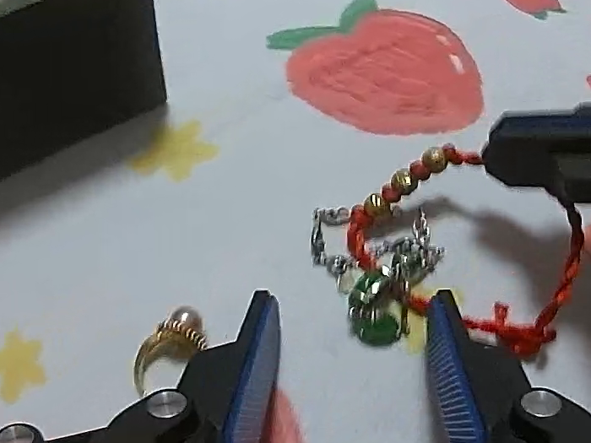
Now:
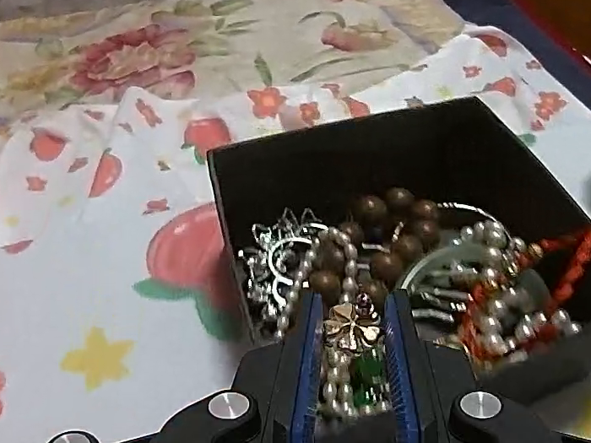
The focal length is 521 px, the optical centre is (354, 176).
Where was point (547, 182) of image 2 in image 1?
out of view
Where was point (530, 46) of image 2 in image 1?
out of view
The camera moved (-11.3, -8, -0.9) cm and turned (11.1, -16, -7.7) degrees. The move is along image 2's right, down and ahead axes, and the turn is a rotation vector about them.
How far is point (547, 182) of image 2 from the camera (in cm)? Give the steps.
In image 1: out of view, so can't triangulate
Depth: about 20.1 cm
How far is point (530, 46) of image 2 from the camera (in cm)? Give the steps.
In image 1: out of view, so can't triangulate
Depth: about 100.2 cm
